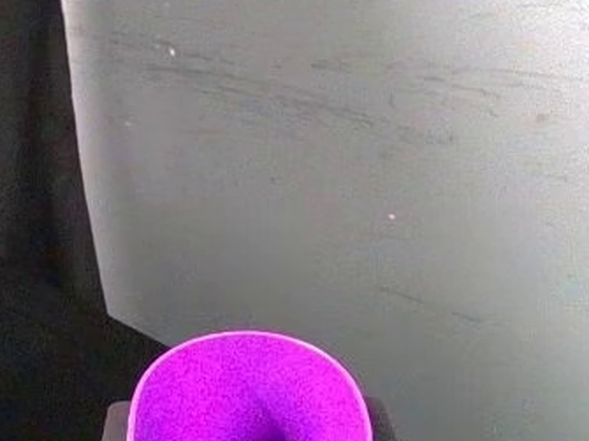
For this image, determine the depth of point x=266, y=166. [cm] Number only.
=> 84.9
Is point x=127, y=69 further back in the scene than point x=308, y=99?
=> yes
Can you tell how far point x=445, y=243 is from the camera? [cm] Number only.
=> 75.6
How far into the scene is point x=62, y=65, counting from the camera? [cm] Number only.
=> 87.0
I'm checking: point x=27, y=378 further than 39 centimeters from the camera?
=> yes
